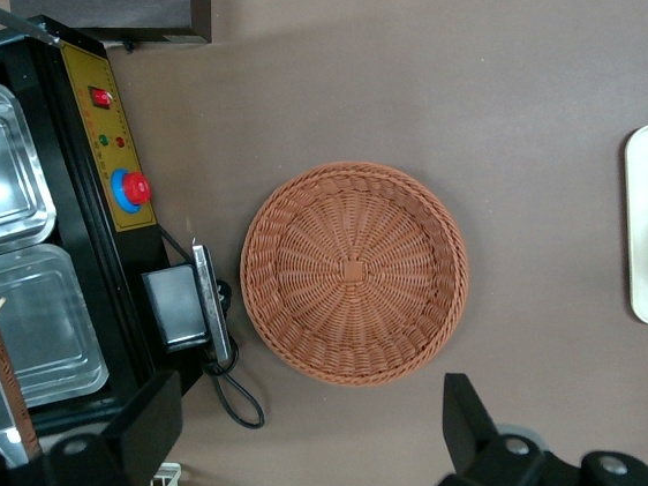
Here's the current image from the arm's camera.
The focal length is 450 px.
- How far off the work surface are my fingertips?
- The drop is 46.0 centimeters.
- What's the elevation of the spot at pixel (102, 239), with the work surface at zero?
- Its height is 13.0 centimeters.
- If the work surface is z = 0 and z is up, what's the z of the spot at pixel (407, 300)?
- Its height is 1.6 centimeters.
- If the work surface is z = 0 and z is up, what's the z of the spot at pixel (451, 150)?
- It's 0.0 centimeters up.
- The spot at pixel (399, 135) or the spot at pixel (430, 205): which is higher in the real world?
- The spot at pixel (430, 205) is higher.
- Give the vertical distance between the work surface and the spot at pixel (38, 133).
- Its height is 14.3 centimeters.
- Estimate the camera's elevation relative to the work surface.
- It's 61.4 centimeters up.
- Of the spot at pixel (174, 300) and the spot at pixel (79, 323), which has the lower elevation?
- It's the spot at pixel (174, 300).
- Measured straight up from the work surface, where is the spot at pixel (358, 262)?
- Its height is 1.8 centimeters.
